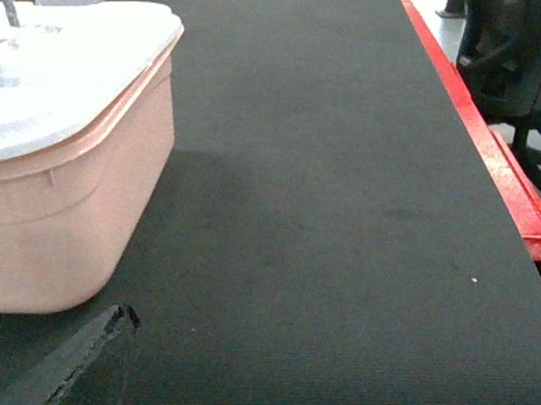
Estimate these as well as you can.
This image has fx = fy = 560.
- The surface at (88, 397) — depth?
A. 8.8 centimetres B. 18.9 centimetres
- A. 8.8 centimetres
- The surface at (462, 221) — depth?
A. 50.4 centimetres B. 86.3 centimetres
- A. 50.4 centimetres
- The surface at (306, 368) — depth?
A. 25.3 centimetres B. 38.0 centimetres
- B. 38.0 centimetres
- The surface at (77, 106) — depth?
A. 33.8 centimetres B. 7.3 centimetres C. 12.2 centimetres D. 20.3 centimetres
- A. 33.8 centimetres
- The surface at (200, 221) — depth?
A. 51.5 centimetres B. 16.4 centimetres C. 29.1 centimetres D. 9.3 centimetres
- A. 51.5 centimetres
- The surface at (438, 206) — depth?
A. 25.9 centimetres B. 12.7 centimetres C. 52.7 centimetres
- C. 52.7 centimetres
